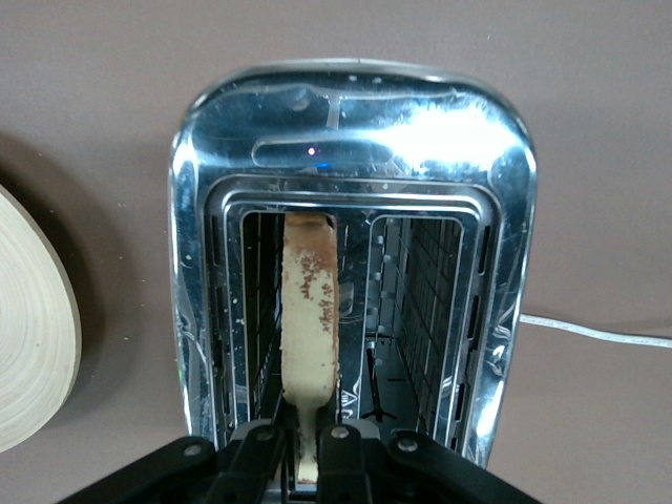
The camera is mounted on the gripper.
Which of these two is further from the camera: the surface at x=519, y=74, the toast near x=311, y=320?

surface at x=519, y=74

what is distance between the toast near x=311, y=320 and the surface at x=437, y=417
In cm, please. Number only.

10.6

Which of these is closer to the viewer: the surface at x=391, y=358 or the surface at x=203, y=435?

surface at x=203, y=435

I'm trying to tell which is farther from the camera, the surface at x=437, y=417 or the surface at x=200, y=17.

surface at x=200, y=17

